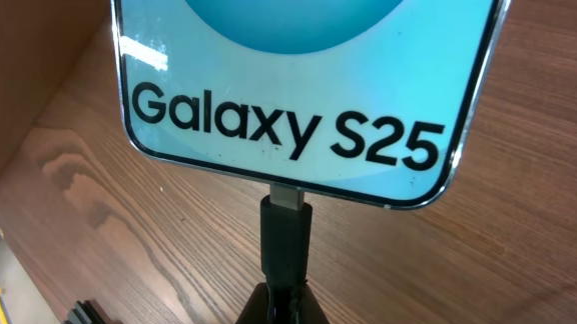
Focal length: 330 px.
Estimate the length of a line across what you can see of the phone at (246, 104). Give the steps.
True size ~ 7.2 cm
Edges: (121, 104), (475, 104)
Size in pixels = 475 - 121 = 354 px
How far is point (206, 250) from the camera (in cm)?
43.6
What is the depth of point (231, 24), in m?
0.06
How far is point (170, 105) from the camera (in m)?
0.07
